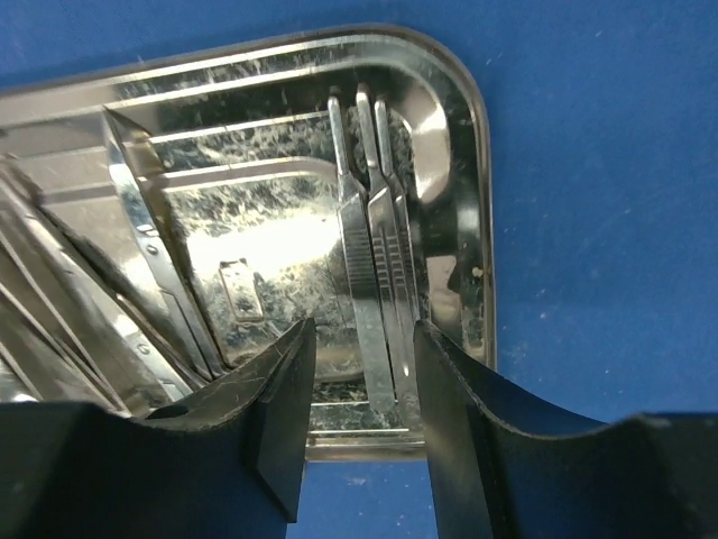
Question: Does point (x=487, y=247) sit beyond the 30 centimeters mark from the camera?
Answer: No

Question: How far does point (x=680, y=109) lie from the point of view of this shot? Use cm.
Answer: Roughly 12.4 centimeters

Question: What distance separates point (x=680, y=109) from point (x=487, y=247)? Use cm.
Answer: Roughly 6.6 centimeters

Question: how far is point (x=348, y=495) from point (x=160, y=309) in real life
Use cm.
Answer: Roughly 12.6 centimeters

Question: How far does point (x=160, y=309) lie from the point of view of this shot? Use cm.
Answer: Roughly 17.8 centimeters

